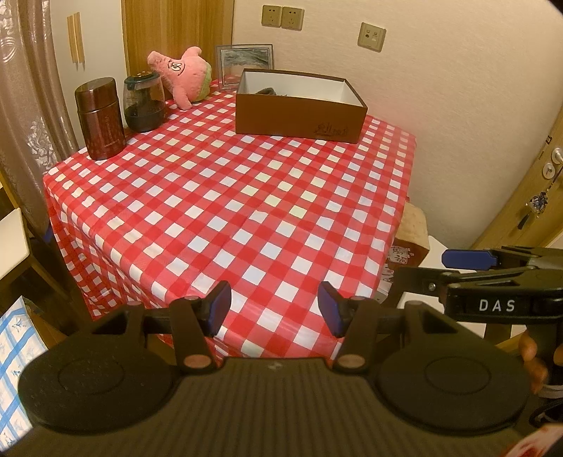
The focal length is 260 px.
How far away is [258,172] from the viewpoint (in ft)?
1.86

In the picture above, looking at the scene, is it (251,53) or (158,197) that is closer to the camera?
(158,197)

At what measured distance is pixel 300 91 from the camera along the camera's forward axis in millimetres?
802

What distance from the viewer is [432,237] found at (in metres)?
0.93

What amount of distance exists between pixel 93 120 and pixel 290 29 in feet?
2.42

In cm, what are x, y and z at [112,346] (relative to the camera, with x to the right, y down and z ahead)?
(-4.6, 3.5, 5.8)

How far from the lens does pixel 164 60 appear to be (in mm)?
638

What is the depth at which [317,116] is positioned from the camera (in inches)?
24.76

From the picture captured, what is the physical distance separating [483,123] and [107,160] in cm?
113.9

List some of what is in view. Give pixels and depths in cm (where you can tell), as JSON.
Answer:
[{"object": "dark glass jar", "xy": [145, 104]}, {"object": "brown metal canister", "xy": [102, 119], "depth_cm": 49.0}]

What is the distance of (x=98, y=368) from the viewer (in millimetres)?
48

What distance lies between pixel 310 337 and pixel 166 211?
33.4cm

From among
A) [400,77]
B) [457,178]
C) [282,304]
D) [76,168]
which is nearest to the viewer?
[282,304]

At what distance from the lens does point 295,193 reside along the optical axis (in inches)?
20.87

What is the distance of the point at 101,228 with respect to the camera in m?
0.41

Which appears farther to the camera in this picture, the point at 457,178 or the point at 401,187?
the point at 457,178

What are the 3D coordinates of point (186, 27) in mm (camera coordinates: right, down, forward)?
(-300, -664, 670)

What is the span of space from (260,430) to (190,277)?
0.36 metres
